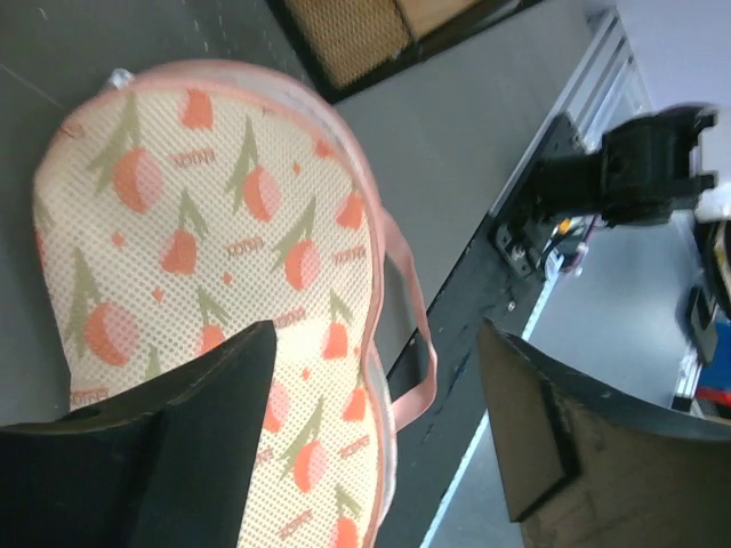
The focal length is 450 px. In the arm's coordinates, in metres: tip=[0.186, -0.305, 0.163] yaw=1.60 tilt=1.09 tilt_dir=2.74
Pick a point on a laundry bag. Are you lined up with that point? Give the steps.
Laundry bag: at (217, 230)
Where the gripper would land, going straight down: (223, 320)
Gap right in the picture ≈ -0.018 m
Gap up in the picture ≈ 0.048 m
Picture right, in the arm's axes = (cos(yaw), sin(yaw)) = (cos(1.60), sin(1.60)) = (-0.029, 1.000)
Picture up, in the arm's axes = (-sin(yaw), cos(yaw)) = (-1.000, -0.029)
Move = gap right * picture right + gap up * picture up = -0.018 * (-0.029, 1.000) + 0.048 * (-1.000, -0.029) = (-0.047, -0.019) m
Goal = tip + move = (0.186, -0.305) + (-0.047, -0.019) = (0.139, -0.324) m
Length of the move = sqrt((-0.047)^2 + (-0.019)^2) = 0.051 m
Lined up (within 0.02 m)? 0.051 >= 0.02, so no
